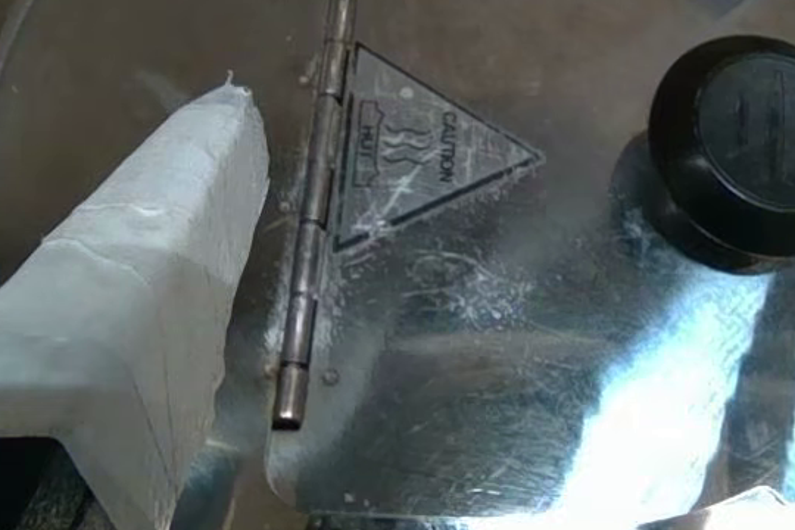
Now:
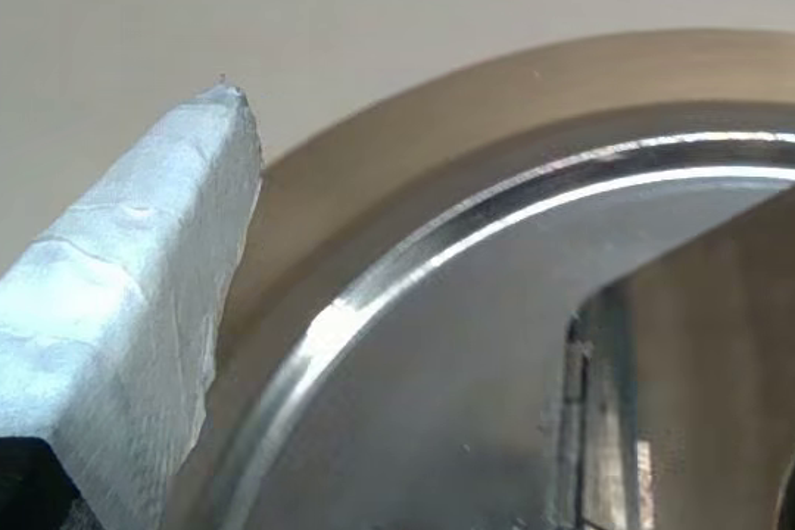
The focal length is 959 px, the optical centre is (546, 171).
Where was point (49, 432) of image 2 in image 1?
on the gripper
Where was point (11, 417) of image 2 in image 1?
on the gripper
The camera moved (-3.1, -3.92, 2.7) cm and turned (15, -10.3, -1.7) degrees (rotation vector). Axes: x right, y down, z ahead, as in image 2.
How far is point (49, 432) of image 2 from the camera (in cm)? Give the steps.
In image 1: it moves with the camera, so can't triangulate
Estimated depth ≈ 7.0 cm
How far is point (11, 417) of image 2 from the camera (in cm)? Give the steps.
In image 1: it moves with the camera, so can't triangulate
Estimated depth ≈ 7.0 cm
